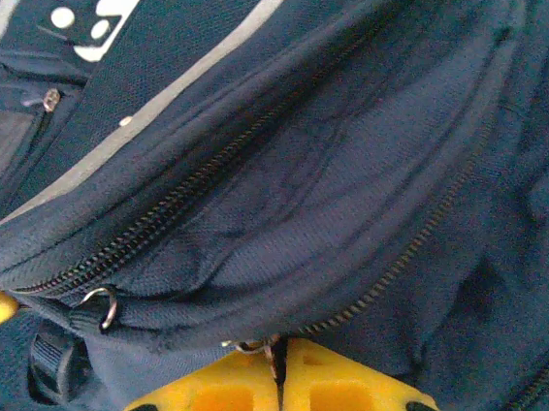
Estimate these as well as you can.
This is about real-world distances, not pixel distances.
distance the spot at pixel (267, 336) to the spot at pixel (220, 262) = 21 millimetres
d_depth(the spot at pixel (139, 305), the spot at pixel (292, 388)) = 28 millimetres
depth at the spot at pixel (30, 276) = 99 millimetres
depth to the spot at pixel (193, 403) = 64 millimetres
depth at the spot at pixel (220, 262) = 92 millimetres
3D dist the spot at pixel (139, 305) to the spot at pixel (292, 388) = 47 millimetres
